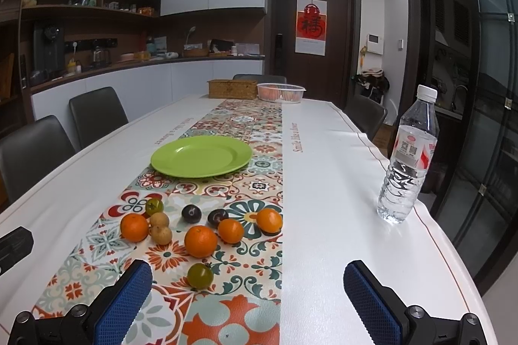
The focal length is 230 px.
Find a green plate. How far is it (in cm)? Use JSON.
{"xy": [195, 157], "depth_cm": 50.5}
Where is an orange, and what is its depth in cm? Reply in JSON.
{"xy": [199, 241], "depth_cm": 25.8}
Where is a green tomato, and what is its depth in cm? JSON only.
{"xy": [201, 275], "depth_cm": 22.5}
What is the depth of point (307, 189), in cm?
41.3
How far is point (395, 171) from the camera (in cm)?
29.7
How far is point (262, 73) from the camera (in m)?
1.965
